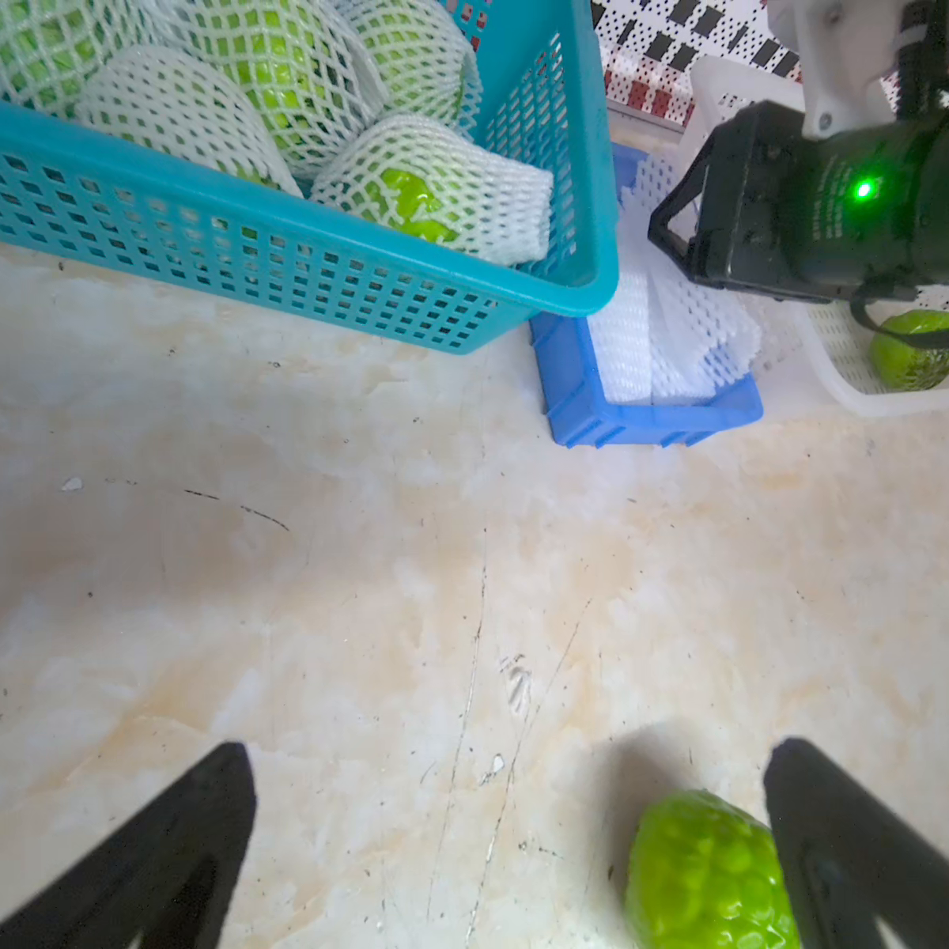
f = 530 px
Input: For the next grasp on the fruit at [705, 871], shift left or shift right?
Output: Right, that's it.
Input: quick one: wrist camera frame, up or down for the fingers to point at the fruit at [705, 871]
Output: Go down.
Input: Tell me how far into the scene the fruit at [705, 871] sits, measured from the camera.
Output: That's 8.8 inches.
